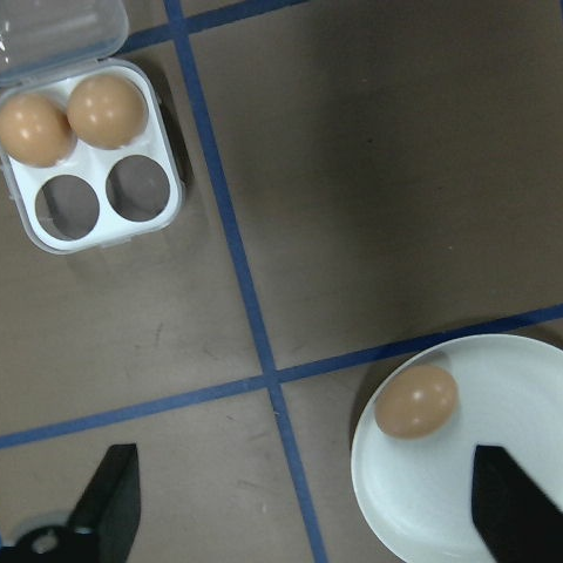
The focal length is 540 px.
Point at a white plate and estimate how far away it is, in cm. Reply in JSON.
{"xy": [530, 401], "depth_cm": 37.1}
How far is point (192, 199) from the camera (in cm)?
36.1
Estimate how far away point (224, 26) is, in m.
0.341
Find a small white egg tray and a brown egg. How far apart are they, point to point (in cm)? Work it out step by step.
Small white egg tray: pixel (89, 163), depth ≈ 32.8 cm
Brown egg: pixel (418, 399), depth ≈ 34.4 cm
Offset in the image plane ≈ 25.0 cm
Depth offset = 34.4 − 32.8 = 1.6 cm
Distance = √(offset in the image plane² + depth offset²) = √(25.0² + 1.6²) = 25.1 cm
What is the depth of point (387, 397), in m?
0.351
